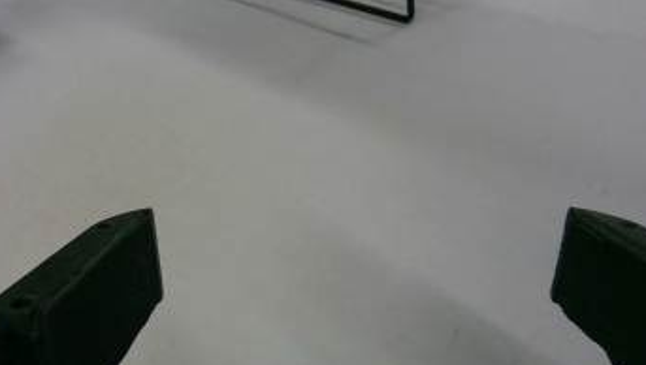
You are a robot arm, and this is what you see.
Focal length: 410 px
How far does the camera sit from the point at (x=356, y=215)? 16.9 cm.
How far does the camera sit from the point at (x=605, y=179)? 15.8 cm.
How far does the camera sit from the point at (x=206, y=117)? 22.8 cm.
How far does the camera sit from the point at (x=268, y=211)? 17.9 cm.
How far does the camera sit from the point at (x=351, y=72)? 22.8 cm.
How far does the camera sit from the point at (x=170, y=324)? 15.5 cm.
